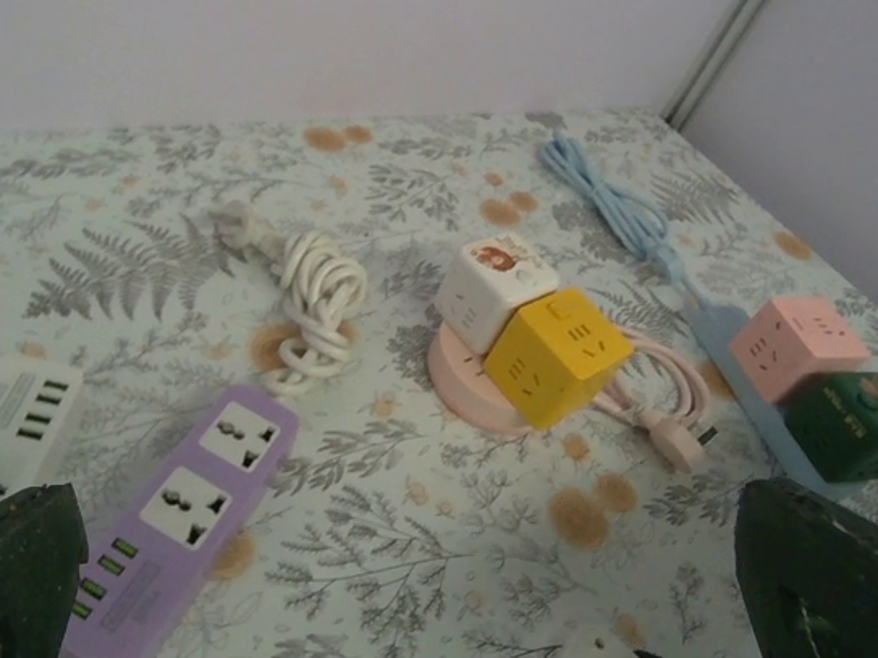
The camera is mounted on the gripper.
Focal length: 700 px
To place the purple power strip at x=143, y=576 at the yellow cube at x=561, y=350, the robot would have to move it horizontally to the right in the image.
The horizontal direction the purple power strip must move in the image to reach the white cube at x=500, y=277 is right.
Looking at the image, the purple power strip is positioned relative to the yellow cube at x=561, y=350 in this vertical direction: down.
Looking at the image, the white cube at x=500, y=277 is positioned relative to the purple power strip in this vertical direction: up.
